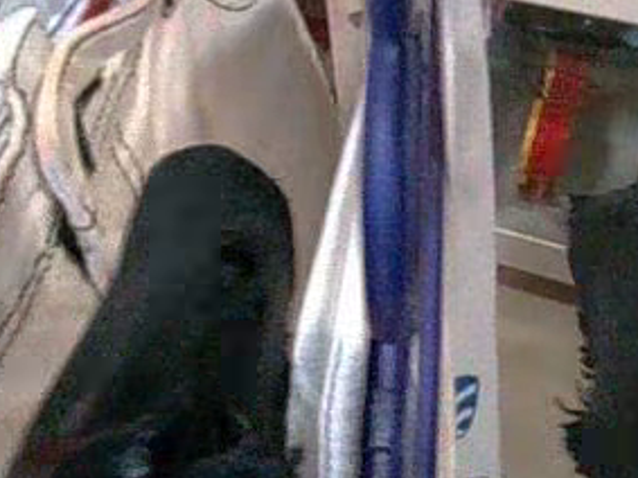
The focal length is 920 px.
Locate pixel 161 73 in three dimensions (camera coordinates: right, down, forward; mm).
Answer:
(-33, -35, 193)

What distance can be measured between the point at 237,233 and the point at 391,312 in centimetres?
1.9

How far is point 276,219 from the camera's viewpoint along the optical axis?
90 mm

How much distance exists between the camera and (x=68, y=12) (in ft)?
0.73

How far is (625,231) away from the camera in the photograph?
0.306 ft

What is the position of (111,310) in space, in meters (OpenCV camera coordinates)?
(-0.017, 0.006, 0.077)

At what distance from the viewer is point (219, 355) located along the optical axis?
0.07 m

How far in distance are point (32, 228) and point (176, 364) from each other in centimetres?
10.7

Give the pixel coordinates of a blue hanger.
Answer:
(402, 163)

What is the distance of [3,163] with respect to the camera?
0.548ft

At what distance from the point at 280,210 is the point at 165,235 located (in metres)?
0.01

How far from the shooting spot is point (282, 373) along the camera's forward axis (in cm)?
8.1

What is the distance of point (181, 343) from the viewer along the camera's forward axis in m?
0.07

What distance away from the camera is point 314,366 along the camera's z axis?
0.10 meters
